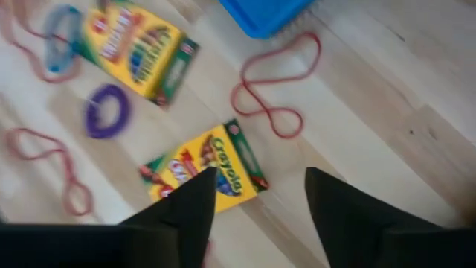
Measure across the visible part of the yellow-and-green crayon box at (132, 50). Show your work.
True size ≈ 6.9 cm
Edges: (117, 78), (153, 14)
Size in pixels = √((153 − 117)² + (78 − 14)²) = 73 px
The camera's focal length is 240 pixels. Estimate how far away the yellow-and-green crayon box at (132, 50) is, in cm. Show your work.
Distance = focal length × true size ÷ size in pixels = 240 × 6.9 ÷ 73 = 22.7 cm
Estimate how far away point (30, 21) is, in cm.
26.7
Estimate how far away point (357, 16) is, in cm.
20.0
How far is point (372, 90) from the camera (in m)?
0.200
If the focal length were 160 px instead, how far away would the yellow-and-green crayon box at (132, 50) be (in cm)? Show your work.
Distance = focal length × true size ÷ size in pixels = 160 × 6.9 ÷ 73 = 15.1 cm
